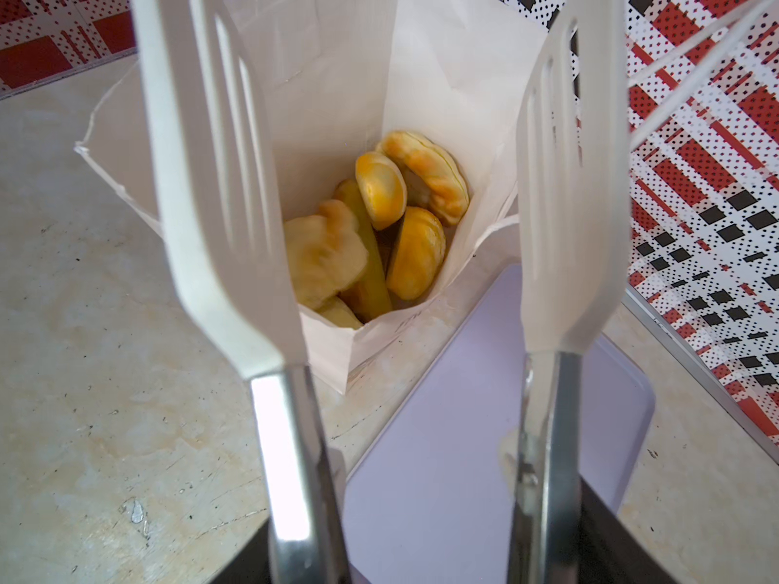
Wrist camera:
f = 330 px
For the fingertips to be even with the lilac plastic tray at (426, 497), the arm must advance 15 centimetres.
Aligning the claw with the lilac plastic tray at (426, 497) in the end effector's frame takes 1 centimetre to the left and 25 centimetres down.
